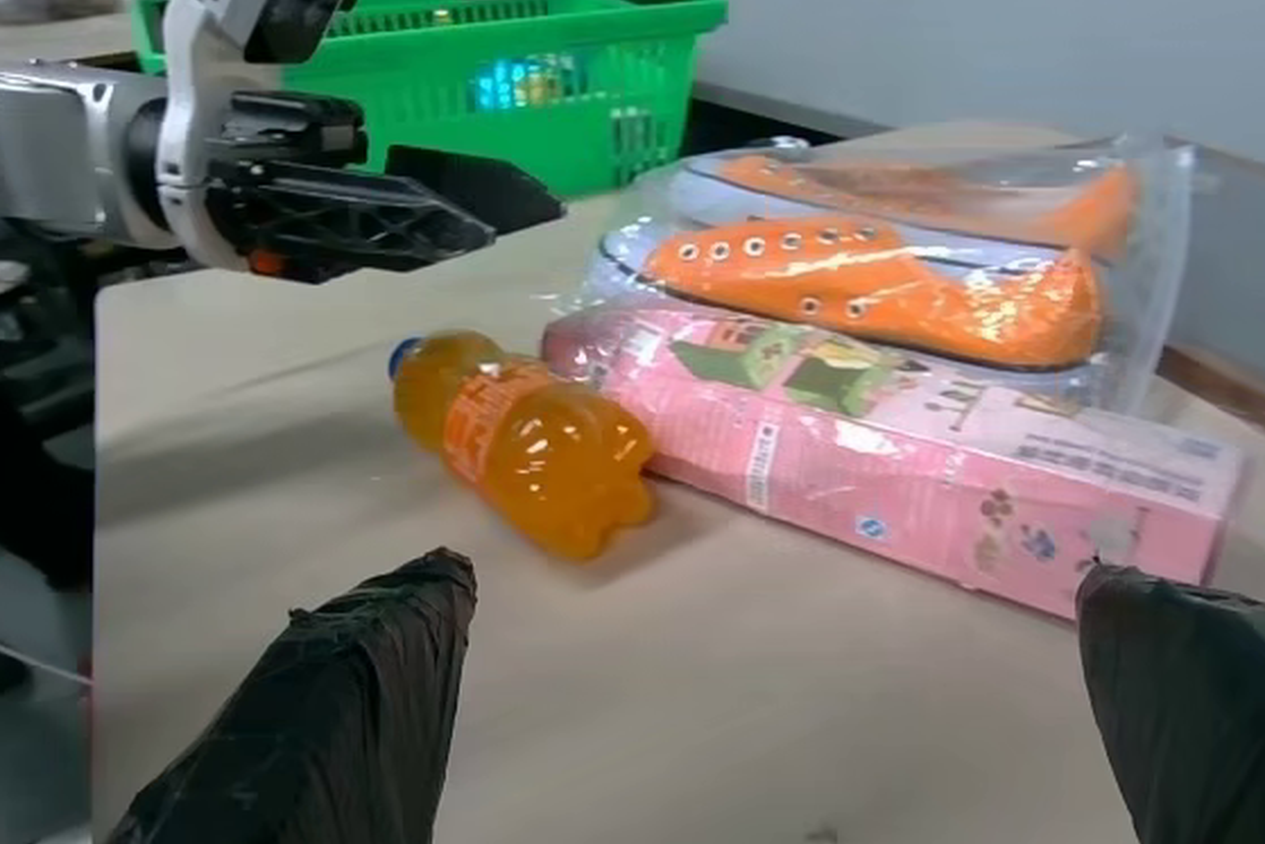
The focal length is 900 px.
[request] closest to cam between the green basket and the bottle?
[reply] The bottle
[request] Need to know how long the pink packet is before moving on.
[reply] About 0.267 m
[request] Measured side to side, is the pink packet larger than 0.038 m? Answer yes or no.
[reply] Yes
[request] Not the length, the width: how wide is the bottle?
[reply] About 0.052 m
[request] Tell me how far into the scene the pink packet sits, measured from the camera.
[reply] About 0.296 m
